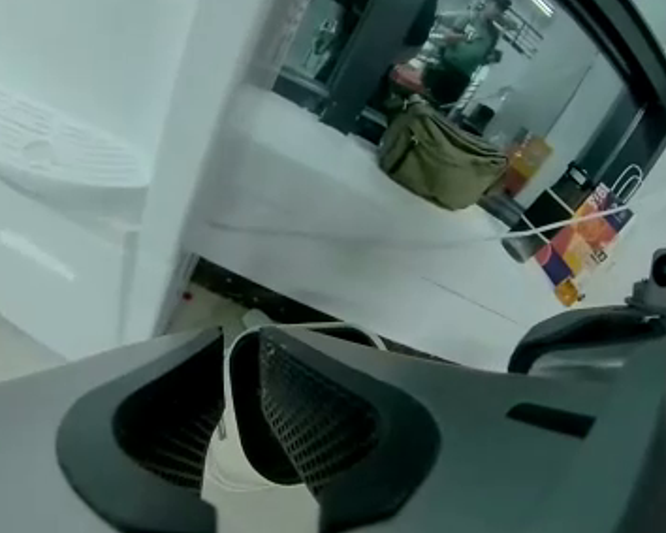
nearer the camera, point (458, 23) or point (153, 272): point (153, 272)
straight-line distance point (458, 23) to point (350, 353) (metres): 0.89
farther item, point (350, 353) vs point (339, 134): point (339, 134)
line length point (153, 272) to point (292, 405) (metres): 0.13
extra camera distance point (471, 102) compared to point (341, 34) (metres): 0.28
